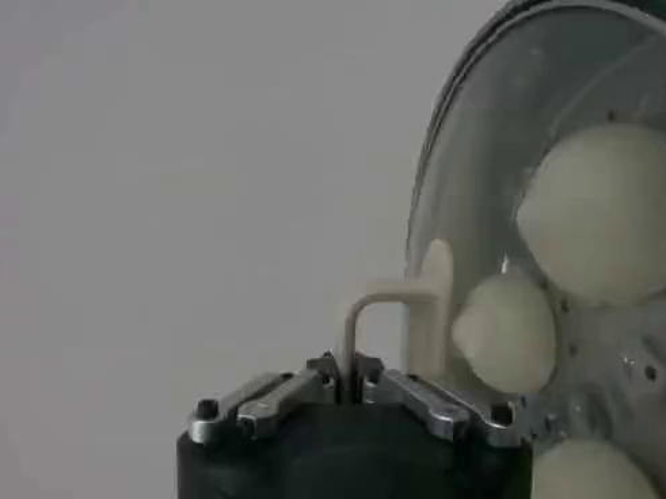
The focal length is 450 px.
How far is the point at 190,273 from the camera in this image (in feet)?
1.560

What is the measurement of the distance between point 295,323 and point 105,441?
26.0 centimetres

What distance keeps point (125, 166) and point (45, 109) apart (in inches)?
3.53

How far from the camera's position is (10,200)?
1.427 feet

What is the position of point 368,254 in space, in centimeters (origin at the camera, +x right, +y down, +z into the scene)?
(3.8, 0.5, 49.4)

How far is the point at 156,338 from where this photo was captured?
19.15 inches

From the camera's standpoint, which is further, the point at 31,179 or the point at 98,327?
the point at 98,327

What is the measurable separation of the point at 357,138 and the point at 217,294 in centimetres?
22.4

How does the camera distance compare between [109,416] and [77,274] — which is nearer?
[77,274]

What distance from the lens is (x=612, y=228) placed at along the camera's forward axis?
0.191 metres

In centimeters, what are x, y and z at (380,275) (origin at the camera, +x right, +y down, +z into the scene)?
(5.2, 2.9, 50.1)

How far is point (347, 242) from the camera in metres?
0.488

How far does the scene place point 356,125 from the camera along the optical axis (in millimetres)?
463

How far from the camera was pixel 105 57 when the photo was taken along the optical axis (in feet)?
1.381

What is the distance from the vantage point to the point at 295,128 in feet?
1.499

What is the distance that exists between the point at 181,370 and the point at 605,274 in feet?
1.429
